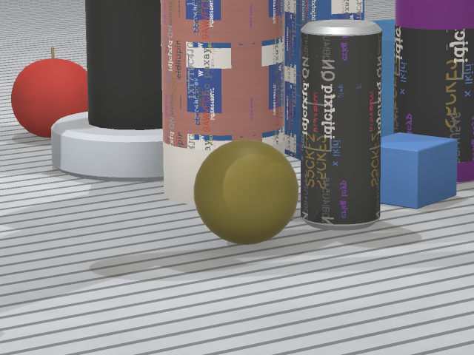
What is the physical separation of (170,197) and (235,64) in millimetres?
111

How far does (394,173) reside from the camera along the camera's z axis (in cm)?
116.0

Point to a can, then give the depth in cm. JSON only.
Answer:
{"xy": [341, 123], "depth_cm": 107.7}

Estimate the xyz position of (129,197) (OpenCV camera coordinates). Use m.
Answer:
(-0.078, 0.014, 1.200)

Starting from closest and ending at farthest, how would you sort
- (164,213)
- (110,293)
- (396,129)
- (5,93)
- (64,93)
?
(110,293)
(164,213)
(396,129)
(64,93)
(5,93)

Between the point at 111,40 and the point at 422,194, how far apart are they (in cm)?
27.2

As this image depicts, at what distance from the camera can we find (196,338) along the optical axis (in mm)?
866

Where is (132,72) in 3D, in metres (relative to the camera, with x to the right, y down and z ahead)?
(-0.079, -0.080, 1.261)

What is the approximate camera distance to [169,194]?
1.191 metres

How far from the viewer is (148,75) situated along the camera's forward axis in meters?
1.263

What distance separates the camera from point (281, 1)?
3.829ft

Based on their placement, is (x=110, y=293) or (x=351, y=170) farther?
(x=351, y=170)

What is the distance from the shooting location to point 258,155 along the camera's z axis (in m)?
1.034

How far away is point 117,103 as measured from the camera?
1268 mm

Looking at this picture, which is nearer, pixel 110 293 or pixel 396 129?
pixel 110 293

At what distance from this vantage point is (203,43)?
3.762 ft

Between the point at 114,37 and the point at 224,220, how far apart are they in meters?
0.275

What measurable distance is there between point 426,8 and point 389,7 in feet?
4.117
